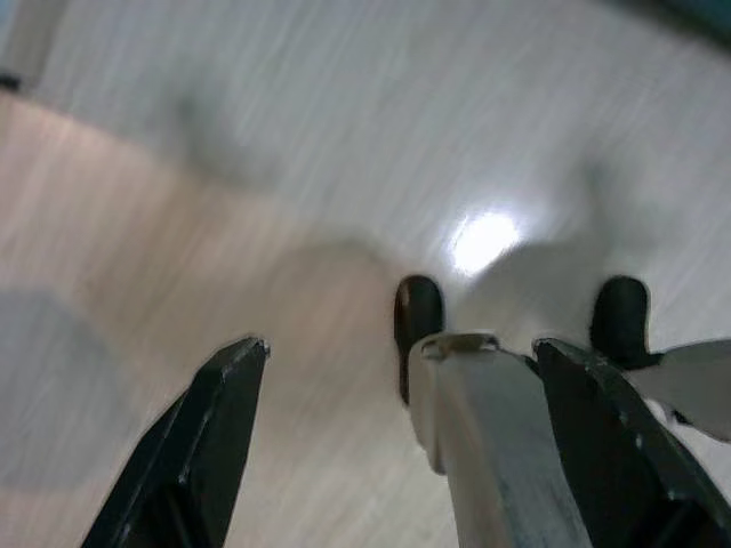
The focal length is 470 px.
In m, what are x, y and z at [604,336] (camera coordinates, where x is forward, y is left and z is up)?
(0.606, -0.305, -0.082)

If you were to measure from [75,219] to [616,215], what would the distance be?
725 mm

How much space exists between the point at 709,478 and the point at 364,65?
0.600m

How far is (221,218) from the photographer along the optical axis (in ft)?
2.058

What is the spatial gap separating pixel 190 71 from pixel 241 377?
24.39 inches

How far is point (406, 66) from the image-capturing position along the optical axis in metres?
0.588

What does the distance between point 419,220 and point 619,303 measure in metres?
0.278

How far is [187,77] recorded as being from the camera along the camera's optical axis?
60.7 centimetres

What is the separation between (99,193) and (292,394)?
38.0 centimetres

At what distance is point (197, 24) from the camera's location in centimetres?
59.7

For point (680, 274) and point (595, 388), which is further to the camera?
point (680, 274)

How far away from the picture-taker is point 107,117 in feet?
2.038

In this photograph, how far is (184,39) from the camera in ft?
1.967

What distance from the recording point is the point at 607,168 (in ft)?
1.977

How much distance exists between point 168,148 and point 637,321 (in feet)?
2.132

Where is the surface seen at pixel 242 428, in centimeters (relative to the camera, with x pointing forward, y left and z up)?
(9.4, 2.5, -3.1)

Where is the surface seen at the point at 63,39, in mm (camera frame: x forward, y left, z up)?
(610, 400, 305)

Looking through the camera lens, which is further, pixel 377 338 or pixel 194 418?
pixel 377 338

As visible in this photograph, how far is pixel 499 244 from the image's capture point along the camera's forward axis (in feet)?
2.034

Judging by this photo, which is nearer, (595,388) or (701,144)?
(595,388)

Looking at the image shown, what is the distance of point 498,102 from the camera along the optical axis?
0.591 m
